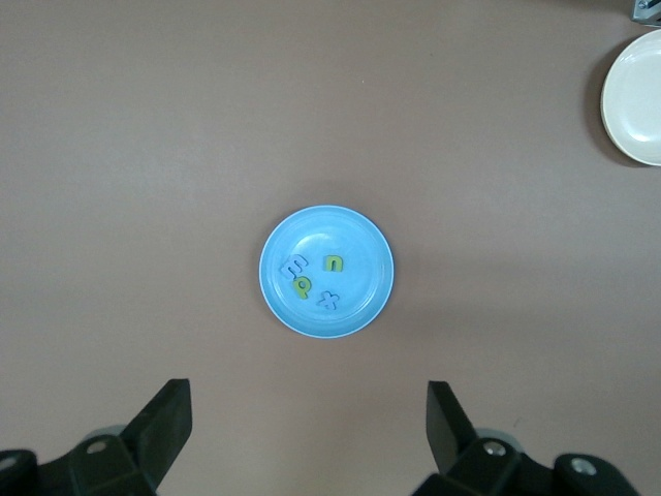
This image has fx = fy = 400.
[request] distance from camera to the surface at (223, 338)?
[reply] 623 mm
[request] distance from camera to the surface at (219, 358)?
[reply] 626 mm
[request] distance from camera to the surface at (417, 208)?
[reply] 619 mm
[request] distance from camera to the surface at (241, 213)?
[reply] 606 mm
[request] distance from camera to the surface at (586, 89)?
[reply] 615 mm
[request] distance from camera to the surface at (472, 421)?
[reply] 655 mm
